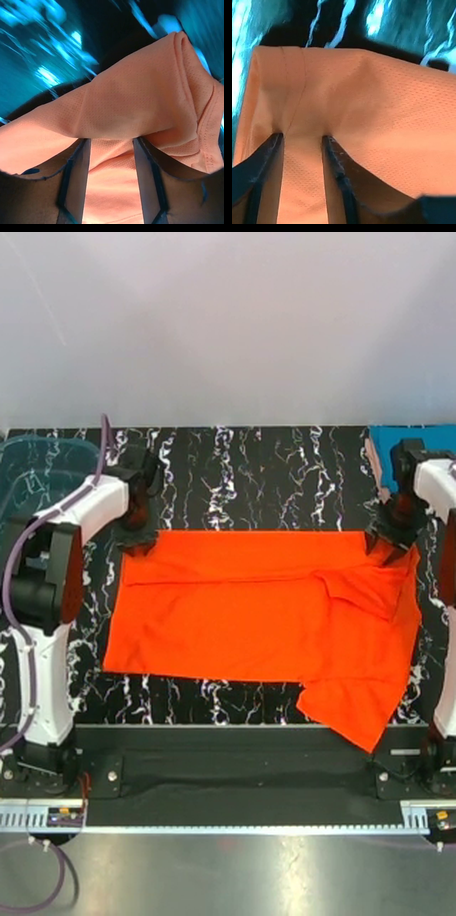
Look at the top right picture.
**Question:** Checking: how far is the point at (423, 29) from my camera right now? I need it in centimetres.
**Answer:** 12.7 cm

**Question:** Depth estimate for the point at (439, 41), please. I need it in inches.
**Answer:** 5.1 in

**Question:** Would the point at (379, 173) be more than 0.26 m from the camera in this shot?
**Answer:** nope

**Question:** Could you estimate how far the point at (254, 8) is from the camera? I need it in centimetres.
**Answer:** 11.8 cm

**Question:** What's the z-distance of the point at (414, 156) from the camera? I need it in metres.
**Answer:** 0.155 m

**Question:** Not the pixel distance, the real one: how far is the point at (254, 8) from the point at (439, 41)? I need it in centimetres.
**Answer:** 7.7 cm

